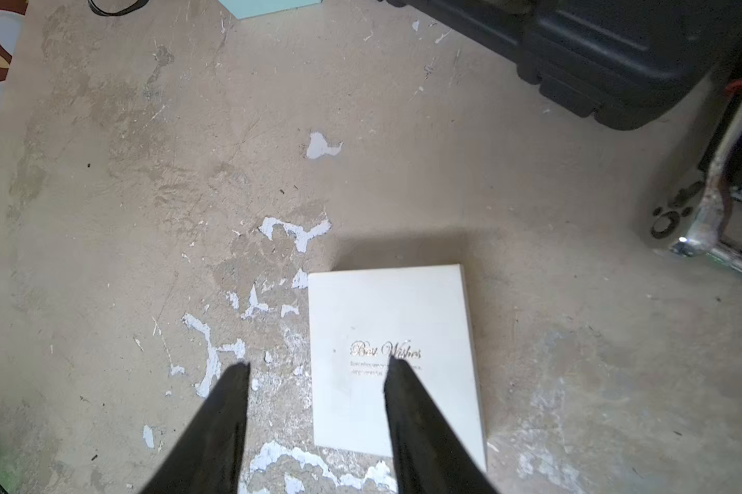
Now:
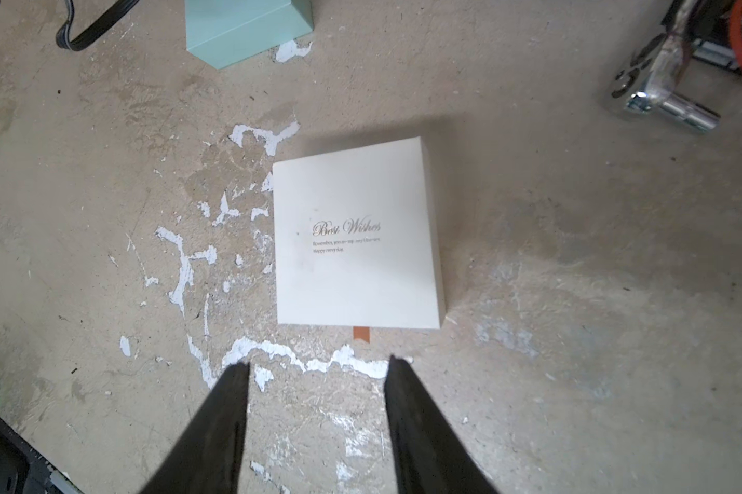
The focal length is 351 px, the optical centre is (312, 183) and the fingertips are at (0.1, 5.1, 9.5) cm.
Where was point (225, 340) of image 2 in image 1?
[254, 442]
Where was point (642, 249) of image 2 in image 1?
[692, 392]
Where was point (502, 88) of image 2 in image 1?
[537, 208]
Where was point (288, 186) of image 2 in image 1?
[324, 299]
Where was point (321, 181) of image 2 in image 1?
[359, 298]
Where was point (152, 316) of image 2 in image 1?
[178, 408]
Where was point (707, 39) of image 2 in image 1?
out of view
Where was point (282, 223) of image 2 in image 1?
[318, 338]
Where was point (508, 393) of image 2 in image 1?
out of view
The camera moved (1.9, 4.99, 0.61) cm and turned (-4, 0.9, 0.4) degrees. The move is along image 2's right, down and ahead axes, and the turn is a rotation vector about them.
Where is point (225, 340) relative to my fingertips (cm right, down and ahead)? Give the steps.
Match in image 1: (254, 442)
Lens distortion: small, but non-square pixels can throw off triangulation
Estimated depth ≈ 26.4 cm
Right of the camera ≈ -6.5 cm
Down from the camera ≈ 11.0 cm
From the fingertips = (right, down, depth) - fingertips = (-6.5, 11.0, 26.4) - (0.1, 5.1, 9.5) = (-6.6, 5.9, 16.9) cm
Between the fingers? no
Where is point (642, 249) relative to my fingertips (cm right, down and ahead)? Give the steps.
Match in image 1: (692, 392)
Lens distortion: small, but non-square pixels can throw off triangulation
Estimated depth ≈ 17.0 cm
Right of the camera ≈ 16.0 cm
Down from the camera ≈ 3.0 cm
From the fingertips = (right, down, depth) - fingertips = (16.0, 3.0, 17.0) - (0.1, 5.1, 9.5) = (15.9, -2.1, 7.5) cm
Between the fingers? no
